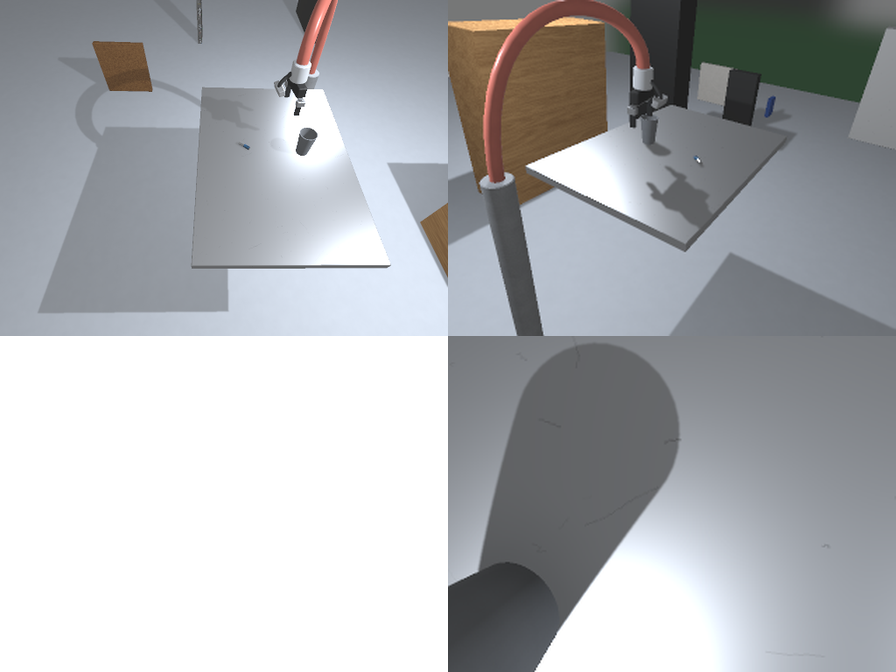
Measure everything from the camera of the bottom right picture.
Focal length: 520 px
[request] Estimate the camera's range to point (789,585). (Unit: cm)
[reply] 21.0 centimeters
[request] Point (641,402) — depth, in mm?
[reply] 206 millimeters
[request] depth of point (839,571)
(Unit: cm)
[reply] 20.4 centimeters
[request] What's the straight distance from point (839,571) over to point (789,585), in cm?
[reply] 2.2 centimeters
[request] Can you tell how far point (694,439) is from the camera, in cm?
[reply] 20.4 centimeters
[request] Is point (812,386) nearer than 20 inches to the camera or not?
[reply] Yep
